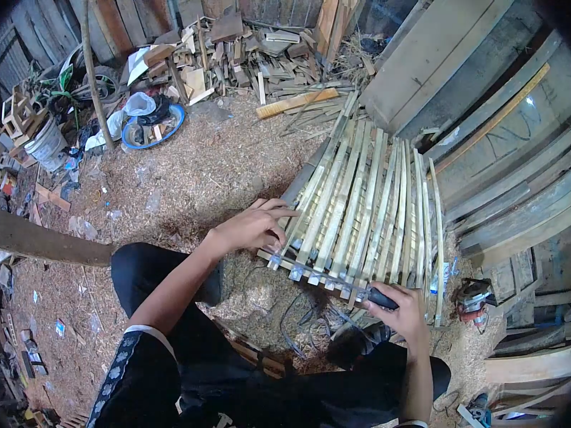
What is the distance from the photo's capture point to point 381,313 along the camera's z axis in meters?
0.34

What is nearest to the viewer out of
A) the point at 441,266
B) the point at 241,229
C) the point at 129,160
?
the point at 241,229

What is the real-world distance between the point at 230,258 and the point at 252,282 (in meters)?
0.12

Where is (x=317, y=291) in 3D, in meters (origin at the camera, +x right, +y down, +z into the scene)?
(0.120, 0.285, 0.774)

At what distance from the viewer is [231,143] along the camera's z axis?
3.333 feet

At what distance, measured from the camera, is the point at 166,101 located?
1.00m

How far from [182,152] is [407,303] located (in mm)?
1115

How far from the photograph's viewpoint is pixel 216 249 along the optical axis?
1.198 ft

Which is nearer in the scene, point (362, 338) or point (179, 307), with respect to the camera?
point (179, 307)

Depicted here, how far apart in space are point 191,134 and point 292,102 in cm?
56.4

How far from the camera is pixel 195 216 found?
2.831 ft

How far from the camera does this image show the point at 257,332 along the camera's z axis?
0.73 metres

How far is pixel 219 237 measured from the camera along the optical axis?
0.38 metres

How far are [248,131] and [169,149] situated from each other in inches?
16.93

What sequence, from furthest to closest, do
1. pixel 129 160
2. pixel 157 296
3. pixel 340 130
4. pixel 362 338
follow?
pixel 129 160, pixel 362 338, pixel 340 130, pixel 157 296

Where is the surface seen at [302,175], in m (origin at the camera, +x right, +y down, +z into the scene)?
(0.044, -0.097, 0.553)

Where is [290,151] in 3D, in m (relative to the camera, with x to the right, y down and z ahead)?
(0.022, -0.286, 0.983)

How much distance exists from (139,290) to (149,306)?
0.159ft

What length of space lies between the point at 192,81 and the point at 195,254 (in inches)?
46.51

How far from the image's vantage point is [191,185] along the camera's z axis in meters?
0.92

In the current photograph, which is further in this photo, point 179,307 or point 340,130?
point 340,130

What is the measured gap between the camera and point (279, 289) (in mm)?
780

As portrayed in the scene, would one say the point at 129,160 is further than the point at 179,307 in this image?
Yes
